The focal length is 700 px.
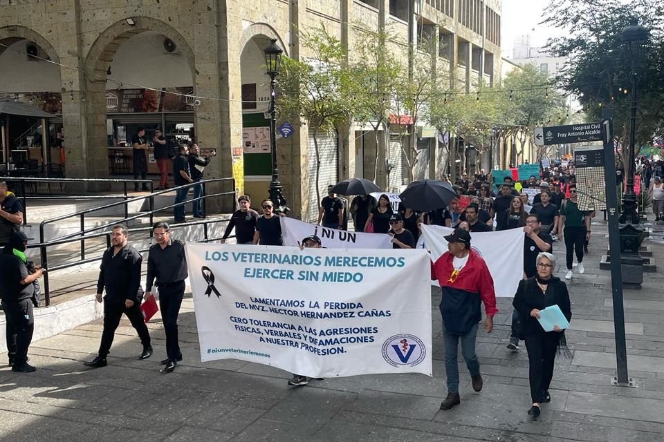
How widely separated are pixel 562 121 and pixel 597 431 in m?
48.3

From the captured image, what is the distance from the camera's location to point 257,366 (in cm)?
878

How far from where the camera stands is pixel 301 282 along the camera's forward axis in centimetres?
770

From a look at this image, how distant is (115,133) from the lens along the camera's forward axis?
84.1 feet

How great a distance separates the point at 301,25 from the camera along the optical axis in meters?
23.9

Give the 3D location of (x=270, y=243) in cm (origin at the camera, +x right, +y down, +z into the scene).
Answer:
(-107, 39, 1213)

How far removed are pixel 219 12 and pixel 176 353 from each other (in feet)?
44.2

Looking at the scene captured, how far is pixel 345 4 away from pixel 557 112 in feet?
110

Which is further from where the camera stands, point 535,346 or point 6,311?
point 6,311

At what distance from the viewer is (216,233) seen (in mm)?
17203

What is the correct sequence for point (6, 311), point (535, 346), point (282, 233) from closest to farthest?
point (535, 346)
point (6, 311)
point (282, 233)

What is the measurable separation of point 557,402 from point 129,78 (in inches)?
831

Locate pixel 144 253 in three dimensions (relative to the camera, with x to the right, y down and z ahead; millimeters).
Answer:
(-3848, 673, 14281)

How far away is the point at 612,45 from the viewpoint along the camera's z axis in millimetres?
21359

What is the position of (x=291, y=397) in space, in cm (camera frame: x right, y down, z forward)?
(-44, 193, 762)

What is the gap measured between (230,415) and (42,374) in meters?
2.81

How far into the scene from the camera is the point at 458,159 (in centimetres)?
5169

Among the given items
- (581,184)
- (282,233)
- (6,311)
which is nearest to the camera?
(6,311)

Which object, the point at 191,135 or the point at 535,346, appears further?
the point at 191,135

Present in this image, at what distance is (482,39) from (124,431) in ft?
161

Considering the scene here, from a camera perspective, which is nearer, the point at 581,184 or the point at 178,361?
the point at 178,361

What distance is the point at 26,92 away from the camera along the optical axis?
25594 mm

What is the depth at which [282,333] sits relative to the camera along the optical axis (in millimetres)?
7785
